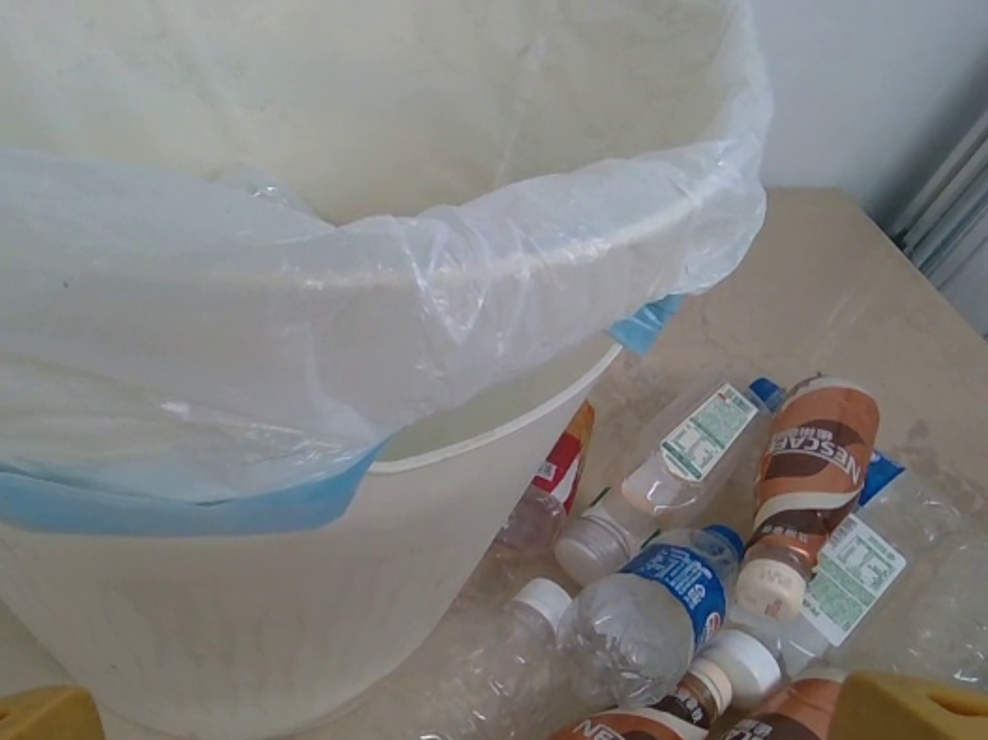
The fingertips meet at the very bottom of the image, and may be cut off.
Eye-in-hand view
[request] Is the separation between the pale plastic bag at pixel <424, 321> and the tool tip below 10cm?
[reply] yep
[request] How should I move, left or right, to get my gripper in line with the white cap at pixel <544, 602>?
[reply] right
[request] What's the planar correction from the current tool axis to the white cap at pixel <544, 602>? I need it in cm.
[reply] right by 4.3 and down by 16.0
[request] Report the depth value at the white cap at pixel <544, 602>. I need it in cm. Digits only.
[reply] 36.7
